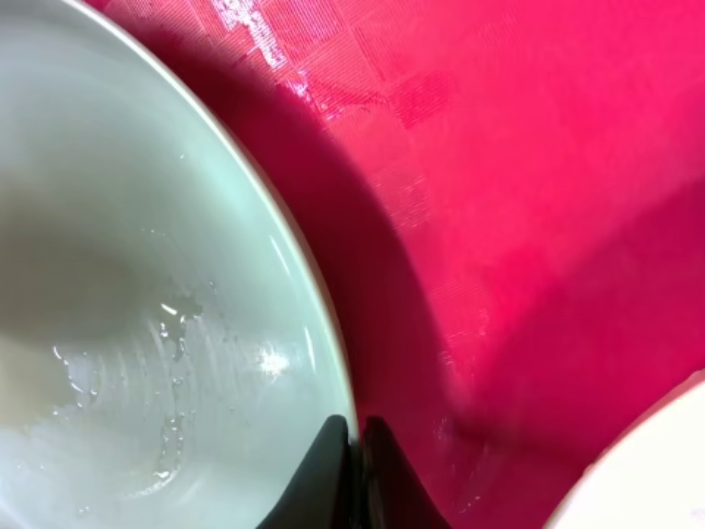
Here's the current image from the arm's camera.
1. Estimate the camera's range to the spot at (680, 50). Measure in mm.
approximately 71 mm
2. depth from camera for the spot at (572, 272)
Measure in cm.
approximately 8.3 cm
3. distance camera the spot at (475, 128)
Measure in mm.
approximately 82 mm
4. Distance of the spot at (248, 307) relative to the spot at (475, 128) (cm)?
approximately 5.8 cm
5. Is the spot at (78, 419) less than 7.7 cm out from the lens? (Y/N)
N
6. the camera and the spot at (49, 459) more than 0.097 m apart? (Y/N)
Y
